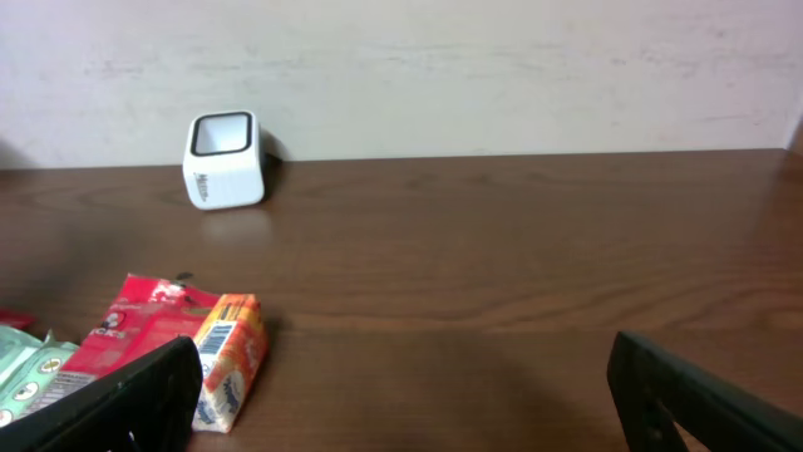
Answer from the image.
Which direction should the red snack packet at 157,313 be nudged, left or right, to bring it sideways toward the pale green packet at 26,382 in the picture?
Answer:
left
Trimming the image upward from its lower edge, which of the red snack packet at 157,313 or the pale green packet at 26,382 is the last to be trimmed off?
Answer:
the red snack packet
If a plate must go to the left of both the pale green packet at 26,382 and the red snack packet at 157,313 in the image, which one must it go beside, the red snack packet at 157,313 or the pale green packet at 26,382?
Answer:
the pale green packet
